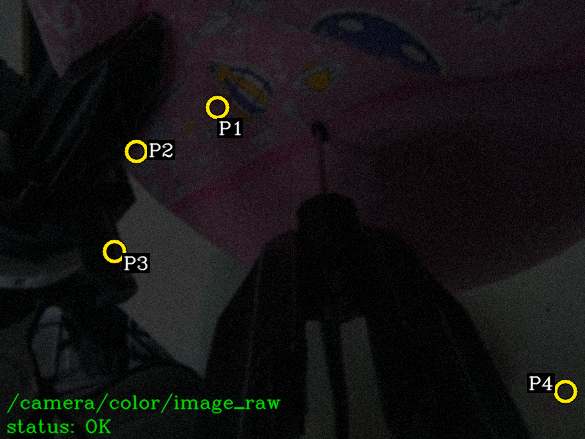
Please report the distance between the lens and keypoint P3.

about 5.6 inches

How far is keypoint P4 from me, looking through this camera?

about 5.5 inches

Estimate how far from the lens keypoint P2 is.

about 5.9 inches

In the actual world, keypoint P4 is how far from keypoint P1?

about 6.8 inches

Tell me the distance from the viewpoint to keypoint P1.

about 5.0 inches

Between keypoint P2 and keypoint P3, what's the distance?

about 1.7 inches

